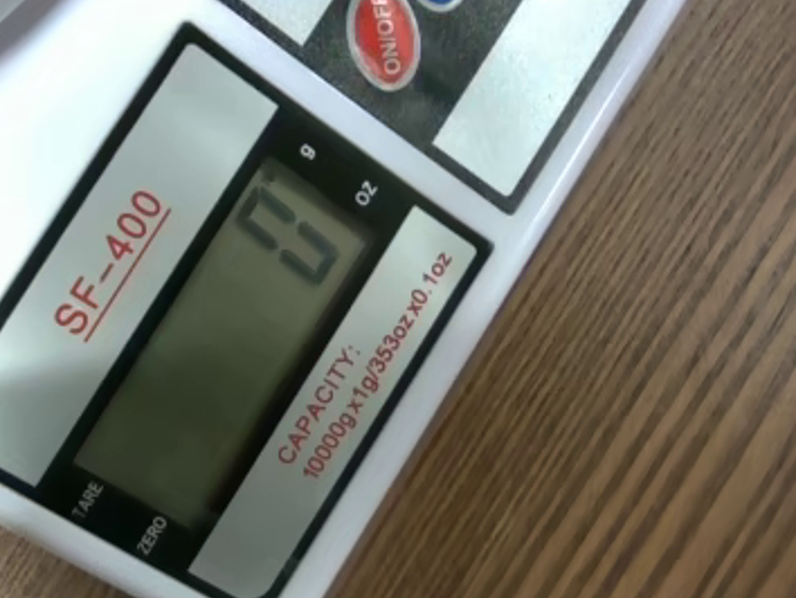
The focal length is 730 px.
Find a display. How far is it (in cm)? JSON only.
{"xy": [212, 376], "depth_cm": 10.6}
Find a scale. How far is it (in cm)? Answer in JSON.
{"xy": [122, 277], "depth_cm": 10.2}
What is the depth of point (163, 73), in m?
0.101
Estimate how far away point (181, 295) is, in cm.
10.4
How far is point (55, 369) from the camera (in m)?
0.101
